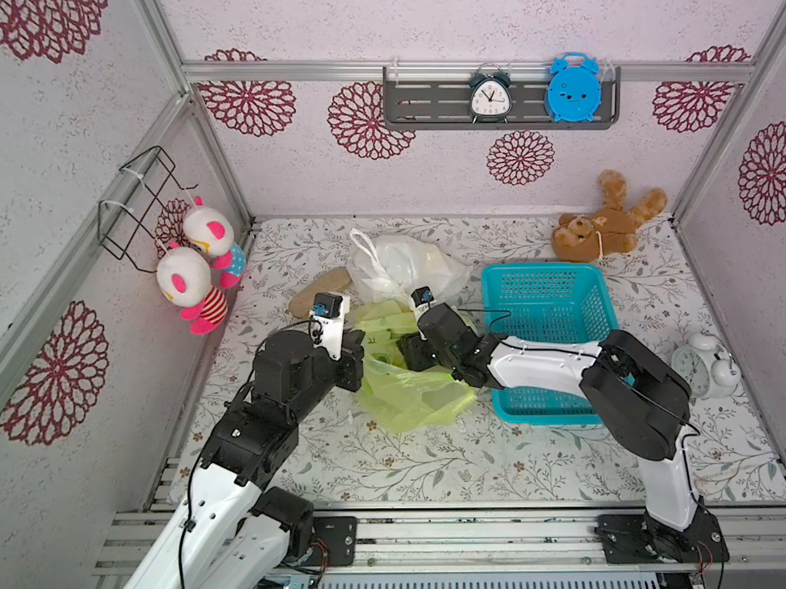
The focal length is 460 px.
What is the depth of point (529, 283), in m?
1.126
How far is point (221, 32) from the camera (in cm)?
90.2
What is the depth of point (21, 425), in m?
0.610
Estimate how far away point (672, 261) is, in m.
1.148
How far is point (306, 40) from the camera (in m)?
0.916
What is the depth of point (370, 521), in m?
0.788
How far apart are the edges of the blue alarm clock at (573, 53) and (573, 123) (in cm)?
15.0
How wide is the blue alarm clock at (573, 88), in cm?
11.3
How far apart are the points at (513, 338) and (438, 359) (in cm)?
16.9
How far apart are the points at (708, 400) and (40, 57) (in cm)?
126.1
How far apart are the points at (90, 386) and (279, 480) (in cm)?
34.6
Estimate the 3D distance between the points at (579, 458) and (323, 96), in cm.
91.3
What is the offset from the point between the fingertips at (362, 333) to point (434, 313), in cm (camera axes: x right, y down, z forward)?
11.6, -3.3, 0.0
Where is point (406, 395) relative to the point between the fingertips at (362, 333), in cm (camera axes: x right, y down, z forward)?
7.4, 9.1, -3.6
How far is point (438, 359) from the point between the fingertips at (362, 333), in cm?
14.3
